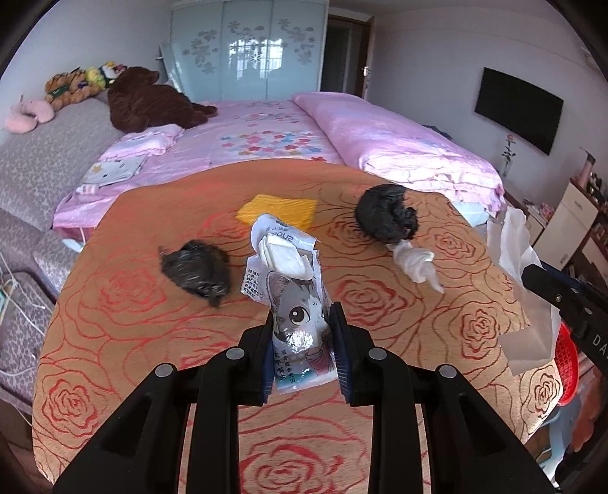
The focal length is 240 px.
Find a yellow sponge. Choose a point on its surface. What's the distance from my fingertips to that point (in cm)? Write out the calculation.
Where the fingertips would meet: pixel (303, 314), depth ≈ 13.1 cm
Yellow sponge: pixel (296, 213), depth ≈ 25.8 cm
Ahead = object depth - fingertip depth = 25.8 - 13.1 = 12.7 cm
Right of the fingertips ≈ -0.8 cm
Down from the fingertips ≈ -7.9 cm
Total distance = √(ahead² + right² + down²) = √(12.7² + (-0.8)² + (-7.9)²) = 15.0 cm
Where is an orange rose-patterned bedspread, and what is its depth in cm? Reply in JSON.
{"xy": [121, 319], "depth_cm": 15.8}
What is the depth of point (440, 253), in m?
0.27
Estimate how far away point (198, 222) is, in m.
0.26
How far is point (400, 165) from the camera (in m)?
0.64
